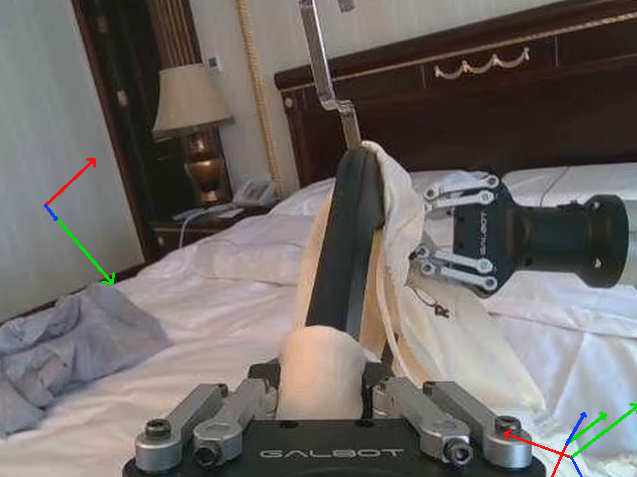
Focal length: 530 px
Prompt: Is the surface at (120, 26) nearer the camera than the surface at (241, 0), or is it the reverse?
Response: The surface at (241, 0)

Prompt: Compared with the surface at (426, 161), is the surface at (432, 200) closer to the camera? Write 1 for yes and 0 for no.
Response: 1

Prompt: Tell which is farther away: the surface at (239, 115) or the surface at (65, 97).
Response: The surface at (65, 97)

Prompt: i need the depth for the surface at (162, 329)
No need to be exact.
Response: 1.2 metres

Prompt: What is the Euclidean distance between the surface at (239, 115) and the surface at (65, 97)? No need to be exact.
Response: 1.5 metres

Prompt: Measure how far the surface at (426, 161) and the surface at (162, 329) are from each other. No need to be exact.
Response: 1.4 metres

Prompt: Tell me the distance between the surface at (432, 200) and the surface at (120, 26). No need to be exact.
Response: 3.8 metres

